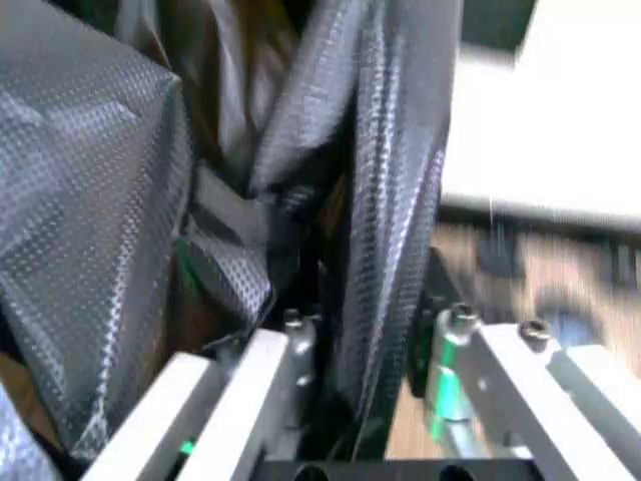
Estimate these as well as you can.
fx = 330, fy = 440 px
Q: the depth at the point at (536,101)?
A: Roughly 15.0 inches
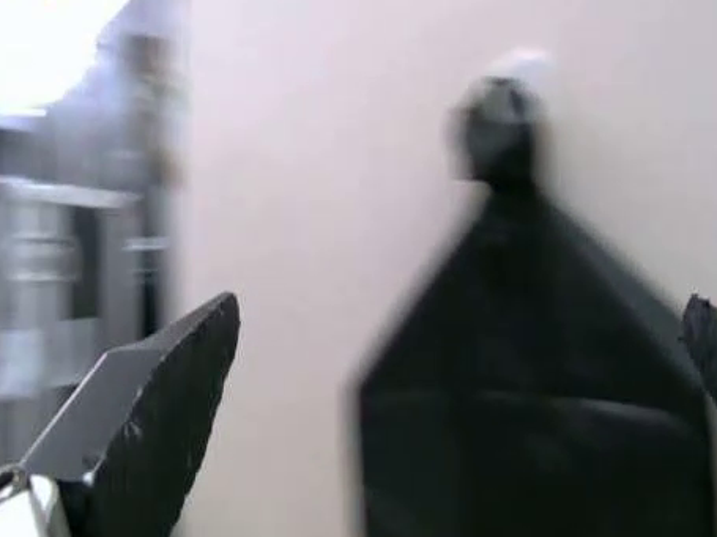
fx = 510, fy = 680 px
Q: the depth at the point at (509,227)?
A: Roughly 15.1 inches
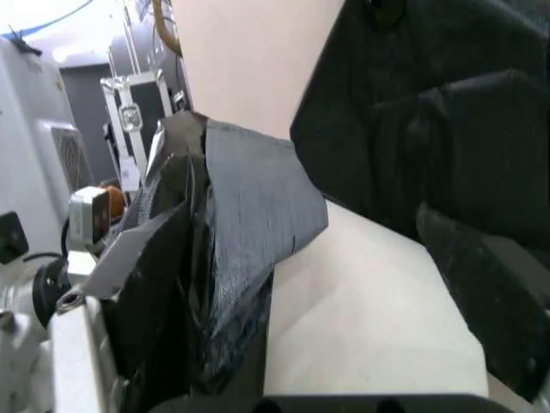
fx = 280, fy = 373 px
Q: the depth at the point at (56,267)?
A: Roughly 12.0 inches
